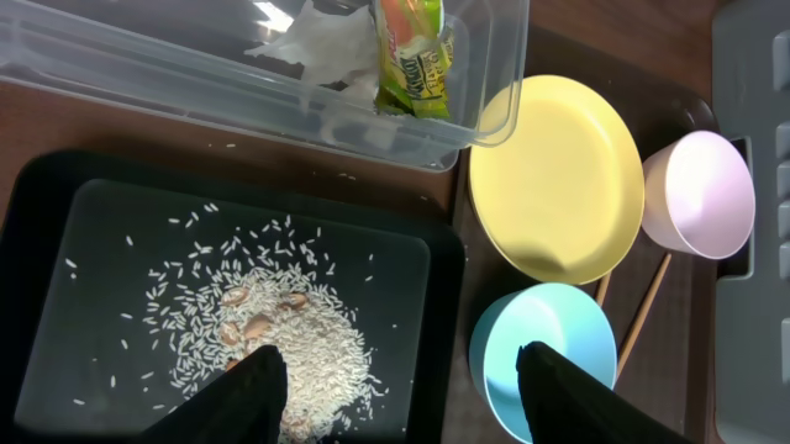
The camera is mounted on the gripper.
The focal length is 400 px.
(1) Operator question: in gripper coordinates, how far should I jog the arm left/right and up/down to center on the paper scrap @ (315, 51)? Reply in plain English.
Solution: Go 2 inches left and 2 inches up.
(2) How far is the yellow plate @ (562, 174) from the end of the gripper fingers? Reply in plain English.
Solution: About 13 inches from the yellow plate @ (562, 174).
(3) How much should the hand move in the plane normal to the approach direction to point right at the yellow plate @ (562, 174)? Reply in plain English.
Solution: You'd move 6 inches right and 2 inches down.
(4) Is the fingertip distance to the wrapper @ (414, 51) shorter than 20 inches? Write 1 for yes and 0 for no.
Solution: 1
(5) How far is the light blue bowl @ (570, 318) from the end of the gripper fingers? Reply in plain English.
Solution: 11 inches away.
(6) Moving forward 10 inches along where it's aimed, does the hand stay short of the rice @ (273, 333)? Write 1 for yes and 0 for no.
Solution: 0
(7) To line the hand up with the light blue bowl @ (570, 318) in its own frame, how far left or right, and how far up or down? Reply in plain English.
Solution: Shift 6 inches right and 6 inches down.
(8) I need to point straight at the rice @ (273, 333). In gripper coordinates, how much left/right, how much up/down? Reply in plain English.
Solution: It's 3 inches left and 5 inches down.
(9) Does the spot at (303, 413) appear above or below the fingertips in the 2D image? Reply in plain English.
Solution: The spot at (303, 413) appears below the fingertips in the 2D image.
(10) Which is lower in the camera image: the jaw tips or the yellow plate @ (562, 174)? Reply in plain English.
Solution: The jaw tips are lower in the camera image.
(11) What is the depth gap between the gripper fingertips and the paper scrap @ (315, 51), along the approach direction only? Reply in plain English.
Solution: Something like 9 inches.
